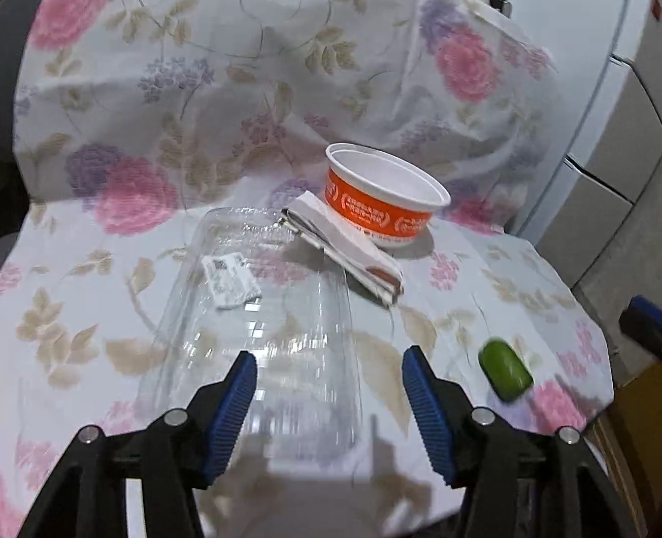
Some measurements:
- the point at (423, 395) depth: 91 millimetres
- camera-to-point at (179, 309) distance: 223 millimetres
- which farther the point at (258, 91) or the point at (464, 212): the point at (464, 212)
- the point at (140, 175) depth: 294 millimetres
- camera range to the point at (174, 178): 310 millimetres
